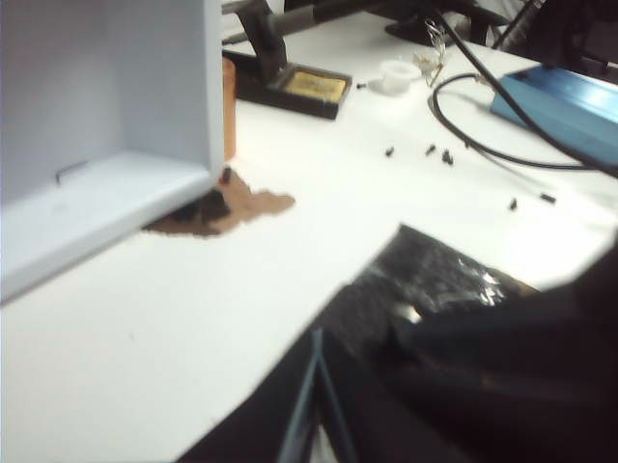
- pixel [531, 306] camera distance: 13 cm
- pixel [193, 67] camera distance: 24 cm
- pixel [548, 245] camera distance: 30 cm
